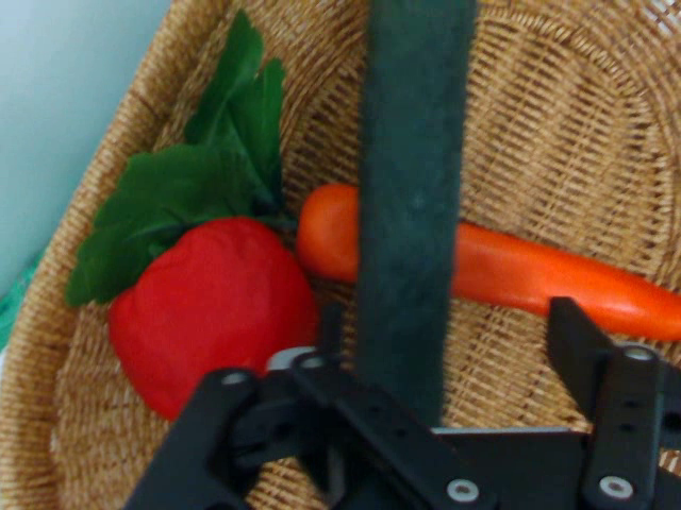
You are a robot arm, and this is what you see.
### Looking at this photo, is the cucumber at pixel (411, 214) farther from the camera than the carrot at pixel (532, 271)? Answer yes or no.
no

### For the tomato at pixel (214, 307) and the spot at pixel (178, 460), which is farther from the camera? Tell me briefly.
The tomato at pixel (214, 307) is deeper.

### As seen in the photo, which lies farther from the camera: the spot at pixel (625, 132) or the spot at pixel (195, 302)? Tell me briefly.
The spot at pixel (625, 132), by depth.

